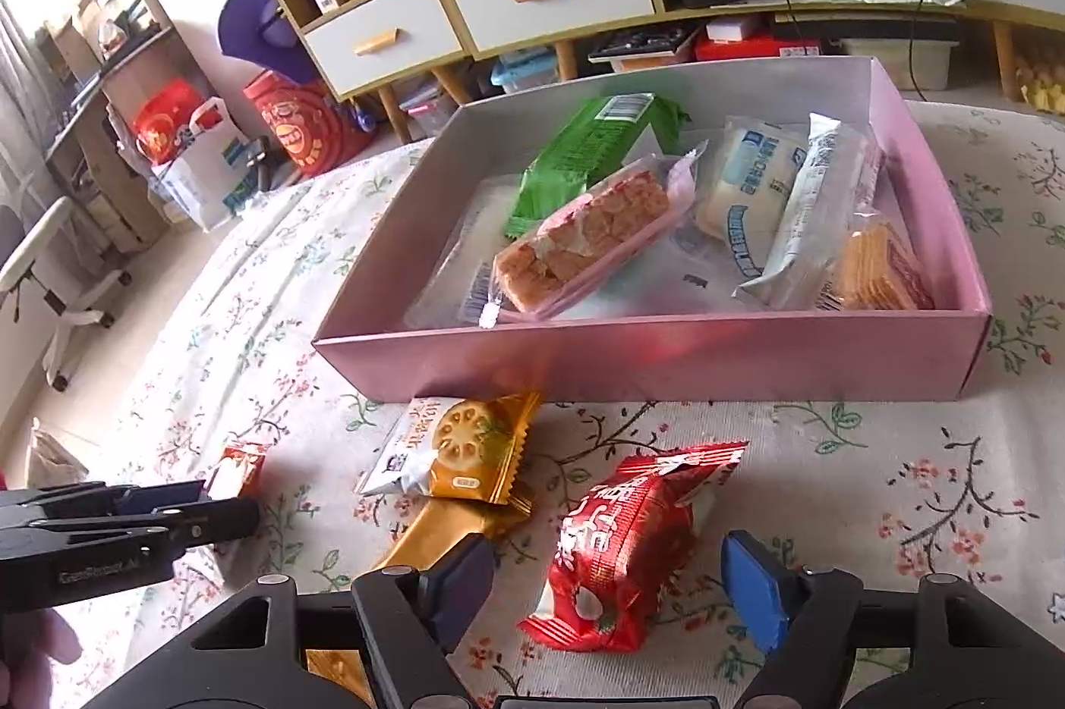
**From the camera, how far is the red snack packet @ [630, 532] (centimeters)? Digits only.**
12.5

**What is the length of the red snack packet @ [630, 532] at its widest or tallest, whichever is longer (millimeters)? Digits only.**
56

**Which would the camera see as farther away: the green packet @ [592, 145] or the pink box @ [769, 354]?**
green packet

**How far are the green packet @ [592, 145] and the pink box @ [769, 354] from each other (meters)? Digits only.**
0.135

